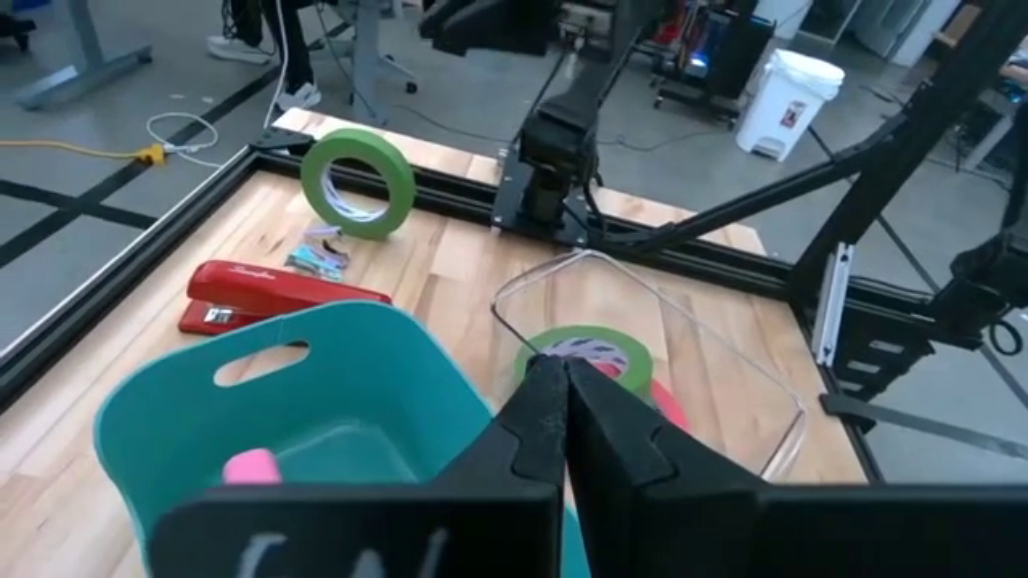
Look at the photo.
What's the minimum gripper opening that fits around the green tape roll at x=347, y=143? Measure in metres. 0.118m
